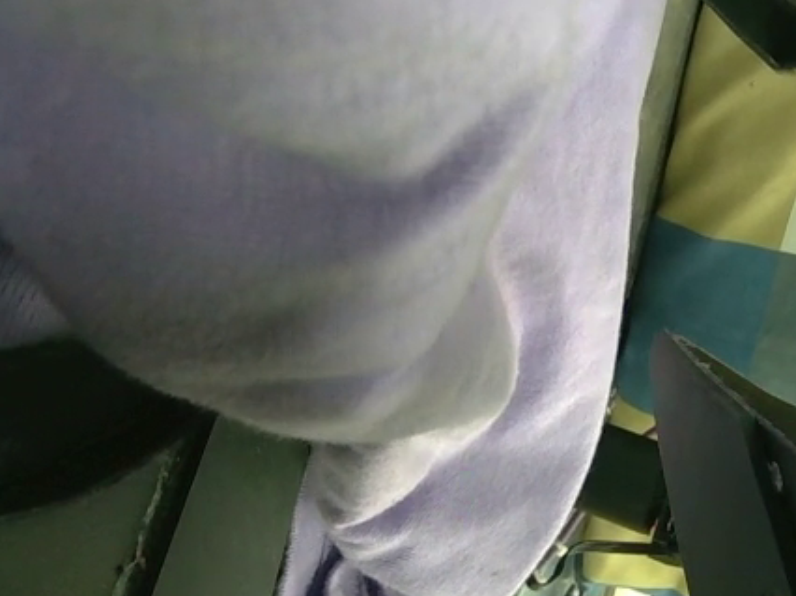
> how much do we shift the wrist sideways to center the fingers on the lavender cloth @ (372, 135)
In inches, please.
left: 0.5 inches
